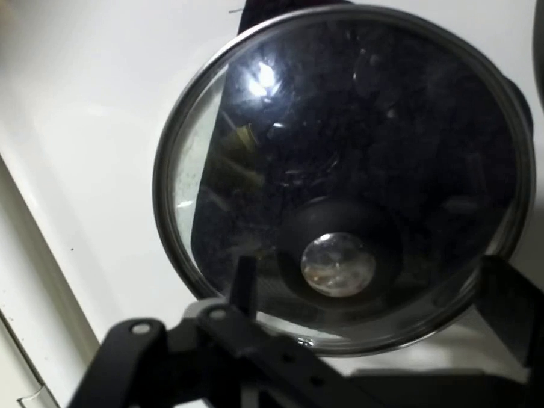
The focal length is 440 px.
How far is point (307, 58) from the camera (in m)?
0.202
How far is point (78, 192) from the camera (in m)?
0.235
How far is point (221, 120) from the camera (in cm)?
21.6
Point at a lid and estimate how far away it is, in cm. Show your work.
Pixel: (344, 172)
Edges: (180, 99), (512, 250)
Span in the image = √((512 - 180)² + (250 - 99)²) = 365 px
Physical span ≈ 19.1 cm
Depth = focal length × physical span / span in the image = 440 × 19.1 / 365 = 23.0 cm
